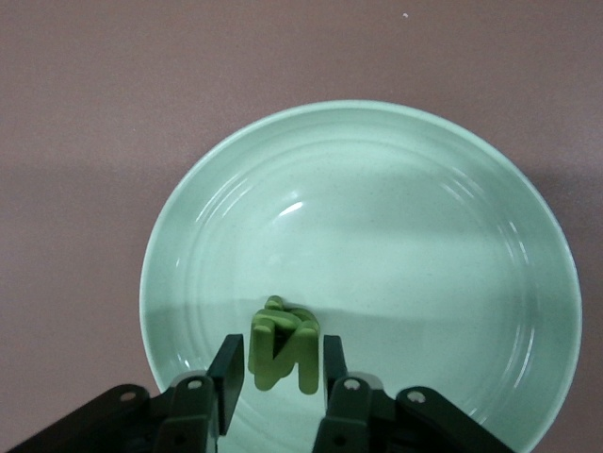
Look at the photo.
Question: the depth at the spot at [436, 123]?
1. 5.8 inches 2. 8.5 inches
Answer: 1

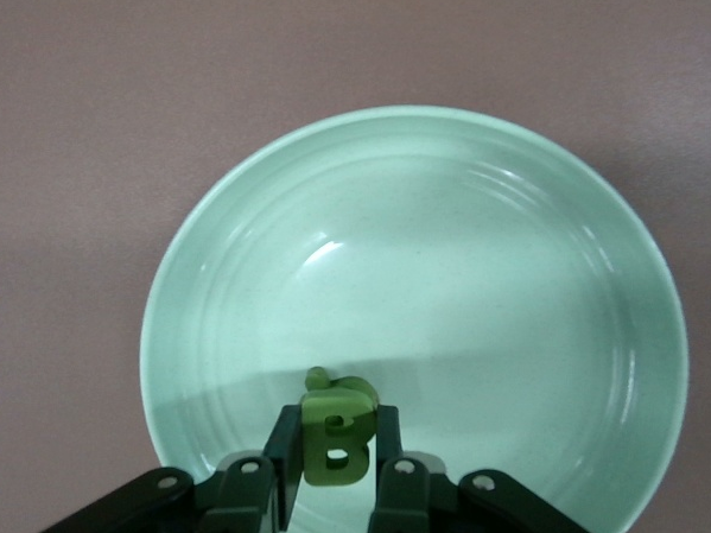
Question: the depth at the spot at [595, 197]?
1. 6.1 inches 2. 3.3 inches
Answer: 1

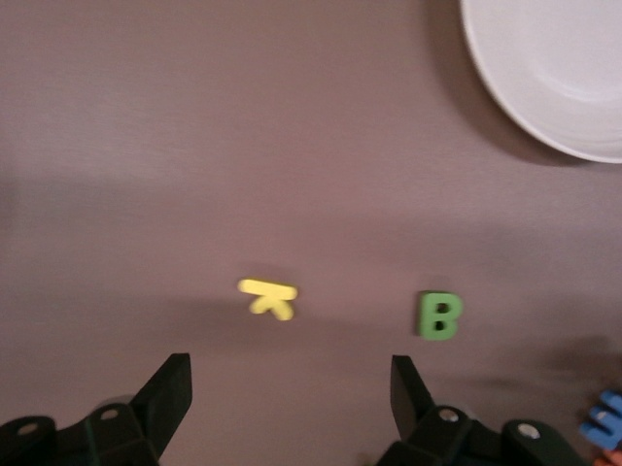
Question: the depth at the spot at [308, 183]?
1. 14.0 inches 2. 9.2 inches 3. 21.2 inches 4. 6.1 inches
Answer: 2

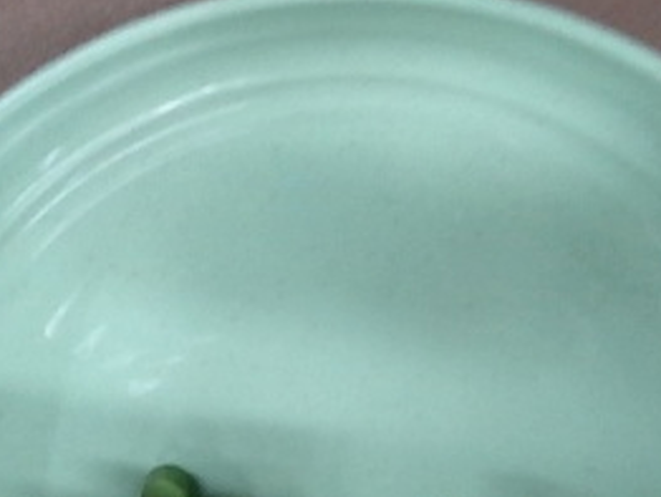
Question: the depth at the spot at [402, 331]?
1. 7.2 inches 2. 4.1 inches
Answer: 1

